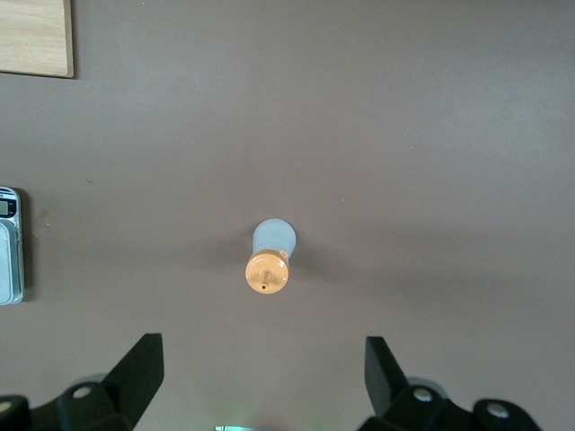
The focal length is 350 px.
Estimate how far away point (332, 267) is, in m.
0.590
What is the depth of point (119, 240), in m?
0.587
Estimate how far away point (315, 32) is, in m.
0.510
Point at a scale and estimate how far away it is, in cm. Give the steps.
Location: (11, 220)
Opposite edges: (11, 189), (11, 303)
Span in pixels = 303 - 189 = 114 px
Actual span ~ 19.3 cm
Distance from the camera = focal length * actual span / span in pixels = 350 * 19.3 / 114 = 59.3 cm
